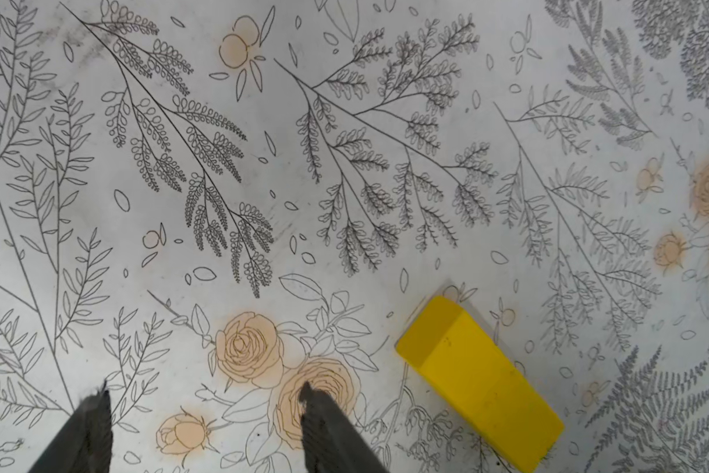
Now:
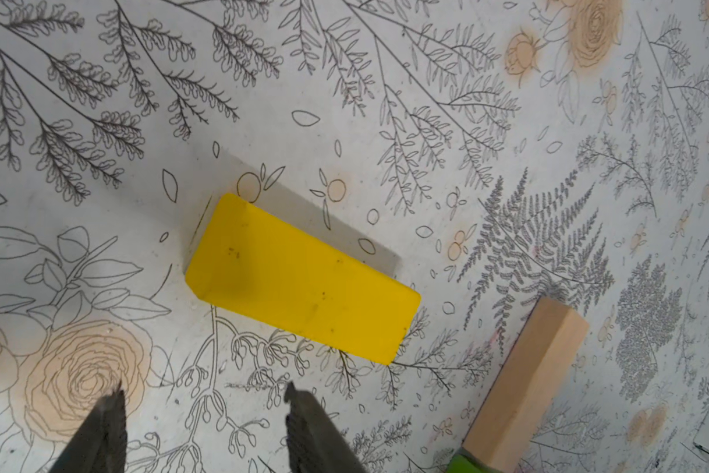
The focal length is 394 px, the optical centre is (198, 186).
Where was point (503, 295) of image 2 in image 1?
[623, 456]
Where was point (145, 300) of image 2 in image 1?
[366, 356]
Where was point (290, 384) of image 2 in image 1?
[437, 464]
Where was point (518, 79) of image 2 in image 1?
[663, 269]
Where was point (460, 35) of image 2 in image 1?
[621, 225]
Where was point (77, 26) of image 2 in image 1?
[384, 168]
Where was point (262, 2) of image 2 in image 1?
[490, 174]
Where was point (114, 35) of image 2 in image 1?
[402, 177]
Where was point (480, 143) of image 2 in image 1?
[624, 313]
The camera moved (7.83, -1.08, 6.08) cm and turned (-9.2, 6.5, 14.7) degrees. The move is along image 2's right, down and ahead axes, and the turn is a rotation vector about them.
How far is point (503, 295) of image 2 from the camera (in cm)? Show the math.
Same point in image 1: (623, 456)
Lens distortion: small, but non-square pixels can throw off triangulation
Depth ~ 19.8 cm
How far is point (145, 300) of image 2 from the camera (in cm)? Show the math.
Same point in image 1: (366, 356)
Lens distortion: small, but non-square pixels can throw off triangulation
Depth ~ 12.0 cm
